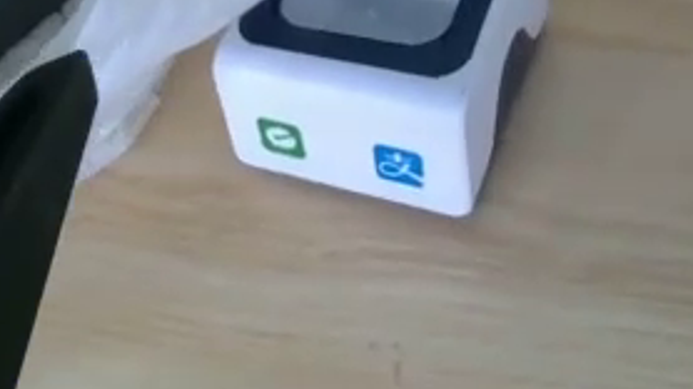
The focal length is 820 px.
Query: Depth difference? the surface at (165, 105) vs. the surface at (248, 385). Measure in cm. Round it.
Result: Depth difference is 8cm.
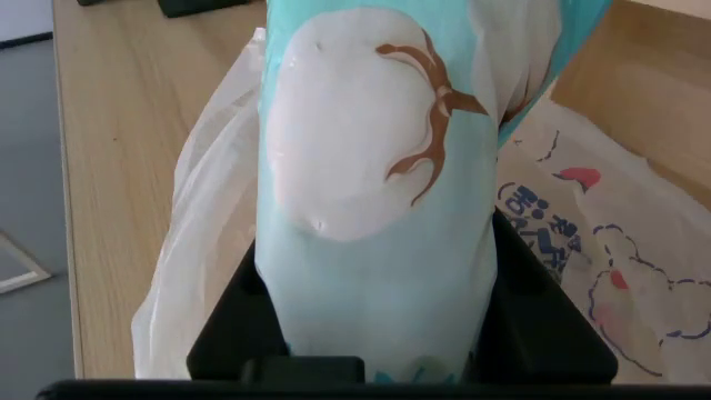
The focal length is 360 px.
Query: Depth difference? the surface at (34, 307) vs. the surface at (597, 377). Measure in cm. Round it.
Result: Depth difference is 120cm.
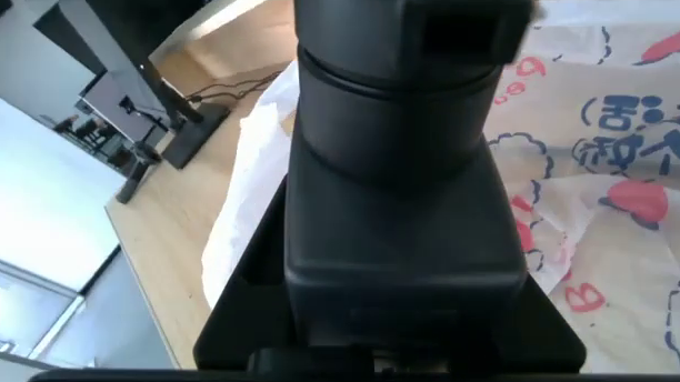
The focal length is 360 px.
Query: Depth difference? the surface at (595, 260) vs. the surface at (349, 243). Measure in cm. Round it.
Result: Depth difference is 14cm.
